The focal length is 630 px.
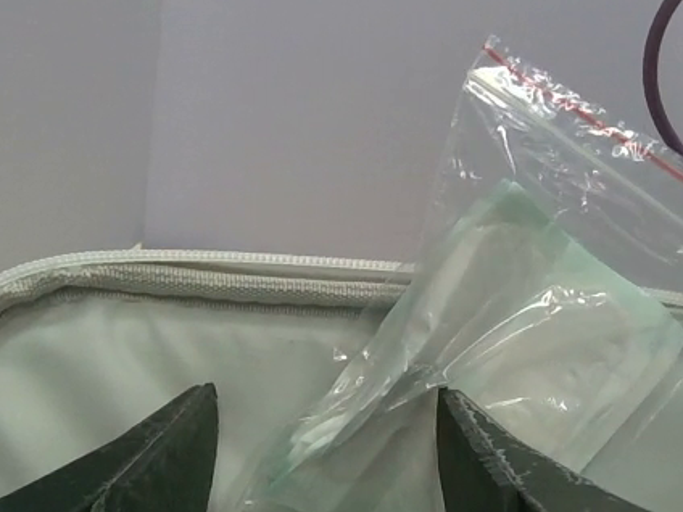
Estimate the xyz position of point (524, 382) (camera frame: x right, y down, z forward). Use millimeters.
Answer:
(45, 31, 150)

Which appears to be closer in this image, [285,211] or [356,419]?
[356,419]

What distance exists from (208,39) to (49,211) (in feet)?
0.850

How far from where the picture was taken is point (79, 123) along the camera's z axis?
0.616 meters

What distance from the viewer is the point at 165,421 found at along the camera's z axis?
0.390 ft

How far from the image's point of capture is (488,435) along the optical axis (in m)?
0.109

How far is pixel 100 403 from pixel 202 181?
0.655 m

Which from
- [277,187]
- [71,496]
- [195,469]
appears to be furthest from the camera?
[277,187]

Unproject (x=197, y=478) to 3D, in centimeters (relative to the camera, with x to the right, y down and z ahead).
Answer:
(-2.9, 4.6, 12.6)

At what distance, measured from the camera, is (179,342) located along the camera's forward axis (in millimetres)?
139

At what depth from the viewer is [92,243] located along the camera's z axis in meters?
0.692

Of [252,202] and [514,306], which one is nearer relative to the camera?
[514,306]

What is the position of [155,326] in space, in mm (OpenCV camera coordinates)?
(-41, 15, 138)

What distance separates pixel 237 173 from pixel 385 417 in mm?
638

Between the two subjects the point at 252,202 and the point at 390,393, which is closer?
the point at 390,393

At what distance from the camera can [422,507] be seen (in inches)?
5.54

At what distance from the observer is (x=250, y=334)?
0.143 meters

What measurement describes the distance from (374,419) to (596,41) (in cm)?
59.3

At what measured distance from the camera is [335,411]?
14.1cm

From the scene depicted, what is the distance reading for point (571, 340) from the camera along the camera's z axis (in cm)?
15.5

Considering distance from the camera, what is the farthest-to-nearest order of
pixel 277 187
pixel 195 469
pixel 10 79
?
pixel 277 187 > pixel 10 79 > pixel 195 469

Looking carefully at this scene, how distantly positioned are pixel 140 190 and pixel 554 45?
49.2 centimetres

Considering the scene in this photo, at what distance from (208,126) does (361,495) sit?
0.654 metres
